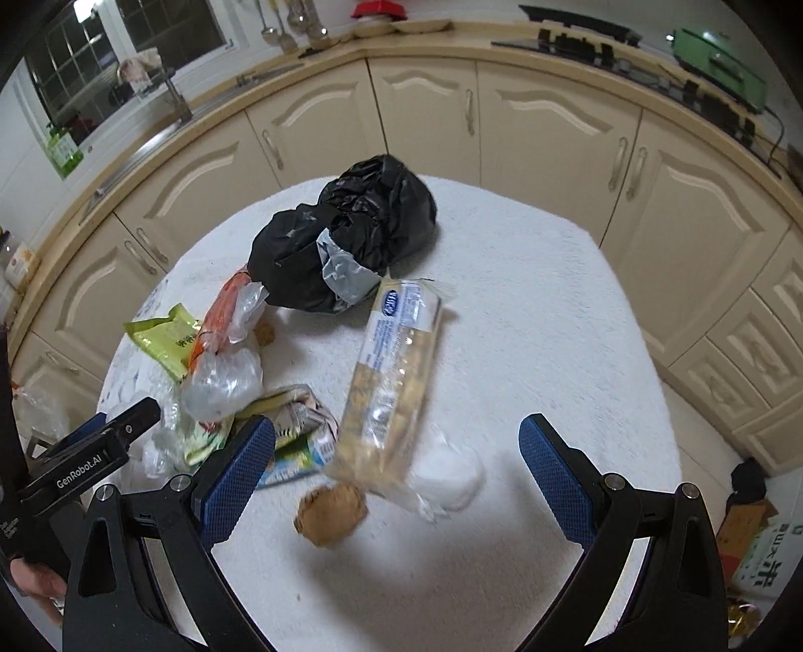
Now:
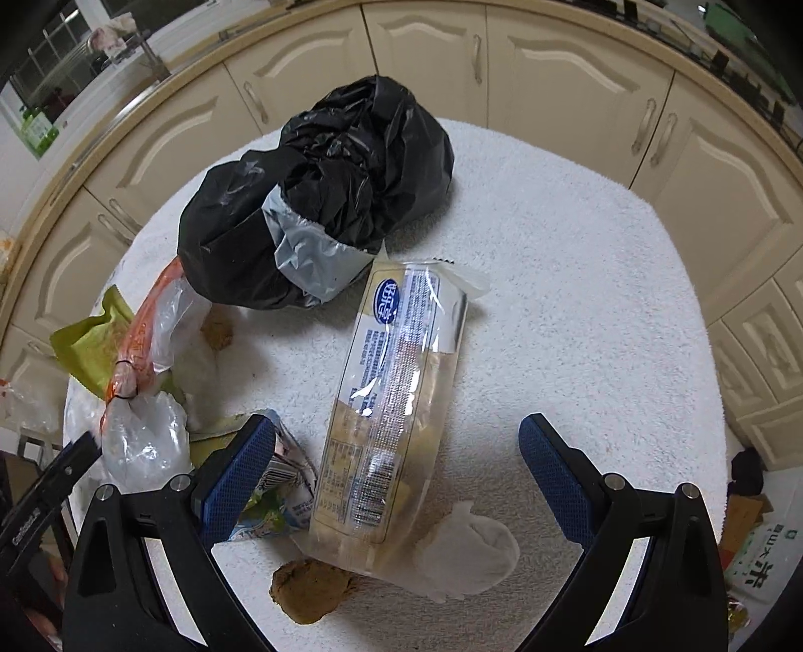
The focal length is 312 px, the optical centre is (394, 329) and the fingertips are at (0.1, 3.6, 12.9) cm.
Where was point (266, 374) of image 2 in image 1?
[302, 361]
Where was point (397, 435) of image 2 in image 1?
[395, 385]
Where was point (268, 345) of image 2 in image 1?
[303, 341]
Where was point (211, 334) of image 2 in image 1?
[259, 333]
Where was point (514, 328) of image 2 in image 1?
[478, 325]
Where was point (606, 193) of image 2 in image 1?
[554, 228]
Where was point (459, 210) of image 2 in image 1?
[441, 248]
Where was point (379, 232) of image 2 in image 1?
[385, 263]
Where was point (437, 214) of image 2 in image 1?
[424, 251]
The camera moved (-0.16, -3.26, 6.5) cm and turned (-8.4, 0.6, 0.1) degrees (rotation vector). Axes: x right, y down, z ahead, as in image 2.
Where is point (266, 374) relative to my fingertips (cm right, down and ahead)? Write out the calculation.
Match in image 1: (302, 361)
Lens distortion: small
Without the rotation = (302, 361) rotated by (8.4, -0.6, -0.1) degrees = (299, 315)
Shift in y = 315 − 374 = -59 px
Pixels from centre = 315 − 329 = -14 px
Depth = (focal length × move down − pixels from centre × move ahead) / shift = (312 × (-3.26) − (-14) × 6.5) / (-59) = (-1017.12 − (-91)) / (-59) = -926.12 / (-59) = 15.7 cm
Right of the camera ≈ -6.9 cm
Down from the camera ≈ 2.4 cm
From the fingertips = (right, down, depth) − fingertips = (-6.9, 2.4, 15.7) − (0.1, 3.6, 12.9) = (-7.0, -1.2, 2.8) cm
Between the fingers? no
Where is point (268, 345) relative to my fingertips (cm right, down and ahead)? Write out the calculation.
Match in image 1: (303, 341)
Lens distortion: small
Without the rotation = (303, 341) rotated by (8.4, -0.6, -0.1) degrees = (299, 295)
Shift in y = 295 − 345 = -50 px
Pixels from centre = 295 − 329 = -34 px
Depth = (focal length × move down − pixels from centre × move ahead) / shift = (312 × (-3.26) − (-34) × 6.5) / (-50) = (-1017.12 − (-221)) / (-50) = -796.12 / (-50) = 15.9 cm
Right of the camera ≈ -6.9 cm
Down from the camera ≈ 0.8 cm
From the fingertips = (right, down, depth) − fingertips = (-6.9, 0.8, 15.9) − (0.1, 3.6, 12.9) = (-7.0, -2.8, 3.0) cm
Between the fingers? no
